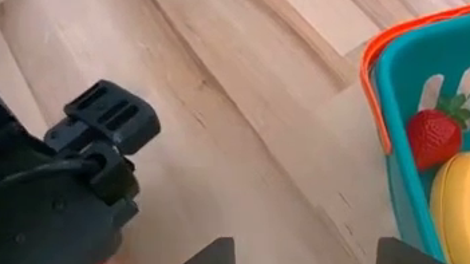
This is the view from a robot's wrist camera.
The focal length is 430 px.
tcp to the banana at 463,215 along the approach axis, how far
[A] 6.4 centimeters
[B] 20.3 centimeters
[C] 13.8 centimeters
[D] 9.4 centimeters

C

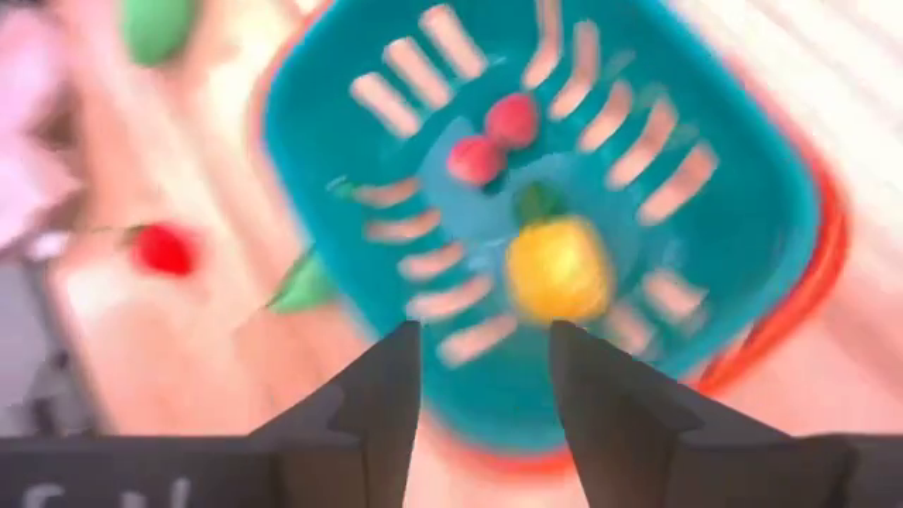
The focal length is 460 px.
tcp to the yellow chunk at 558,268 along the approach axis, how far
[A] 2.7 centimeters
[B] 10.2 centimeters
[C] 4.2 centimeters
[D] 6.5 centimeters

B

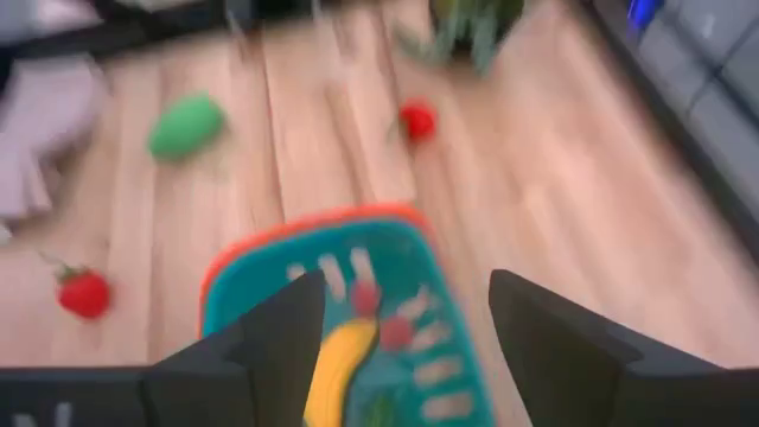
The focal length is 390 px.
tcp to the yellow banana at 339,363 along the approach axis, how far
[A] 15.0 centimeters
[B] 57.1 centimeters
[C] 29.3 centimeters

A

